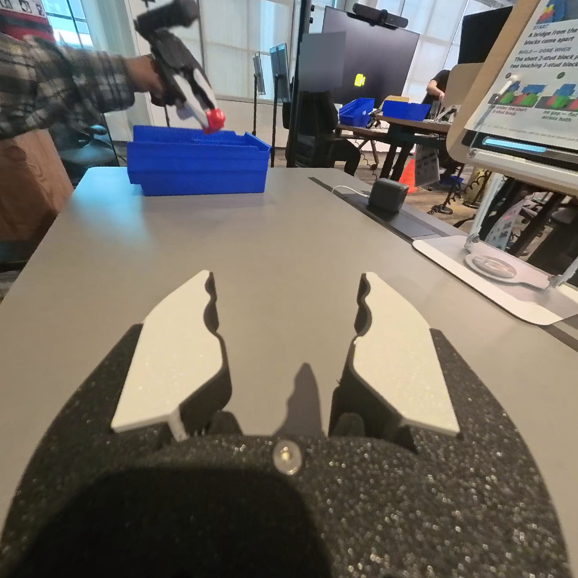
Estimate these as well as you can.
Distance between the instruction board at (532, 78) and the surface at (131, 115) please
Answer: 489.5 cm
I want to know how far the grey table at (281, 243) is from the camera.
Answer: 41.0 cm
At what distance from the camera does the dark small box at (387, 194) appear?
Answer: 57.0 cm
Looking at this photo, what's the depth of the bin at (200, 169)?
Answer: 51.1 cm
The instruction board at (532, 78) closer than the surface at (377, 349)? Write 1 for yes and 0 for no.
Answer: 0
